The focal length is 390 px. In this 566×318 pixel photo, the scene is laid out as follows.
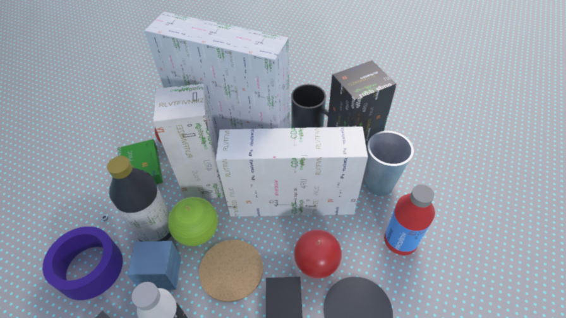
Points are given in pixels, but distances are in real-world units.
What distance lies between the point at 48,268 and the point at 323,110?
0.52 meters

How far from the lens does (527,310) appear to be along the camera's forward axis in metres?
0.59

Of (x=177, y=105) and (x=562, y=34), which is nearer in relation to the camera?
(x=177, y=105)

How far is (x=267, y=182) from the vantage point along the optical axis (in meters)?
0.61

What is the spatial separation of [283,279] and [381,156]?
0.927ft

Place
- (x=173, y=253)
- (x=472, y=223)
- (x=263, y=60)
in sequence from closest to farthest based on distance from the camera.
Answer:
(x=263, y=60)
(x=173, y=253)
(x=472, y=223)

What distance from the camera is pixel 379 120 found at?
26.51 inches

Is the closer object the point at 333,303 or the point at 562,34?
the point at 333,303

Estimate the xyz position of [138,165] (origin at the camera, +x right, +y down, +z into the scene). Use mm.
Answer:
(-270, 12, 736)

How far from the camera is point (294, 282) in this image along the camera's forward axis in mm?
591

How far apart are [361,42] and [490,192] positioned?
0.49 metres

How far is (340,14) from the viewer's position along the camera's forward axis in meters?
1.08

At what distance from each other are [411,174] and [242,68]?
0.39 meters

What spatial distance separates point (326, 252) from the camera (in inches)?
22.86

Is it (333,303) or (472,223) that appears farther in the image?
(472,223)

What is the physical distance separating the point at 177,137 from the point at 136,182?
0.09 metres

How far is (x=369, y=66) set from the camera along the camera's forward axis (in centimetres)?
64.6

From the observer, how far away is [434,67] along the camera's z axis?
3.059ft

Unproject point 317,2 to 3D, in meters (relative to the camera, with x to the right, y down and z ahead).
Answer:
(0.098, -0.444, 1.115)

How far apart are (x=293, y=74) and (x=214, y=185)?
373mm

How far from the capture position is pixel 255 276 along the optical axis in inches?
24.58

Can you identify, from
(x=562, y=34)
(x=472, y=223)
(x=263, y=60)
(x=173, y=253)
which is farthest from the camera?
(x=562, y=34)

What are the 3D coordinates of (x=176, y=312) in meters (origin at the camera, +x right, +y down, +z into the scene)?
(-0.139, 0.201, 0.514)
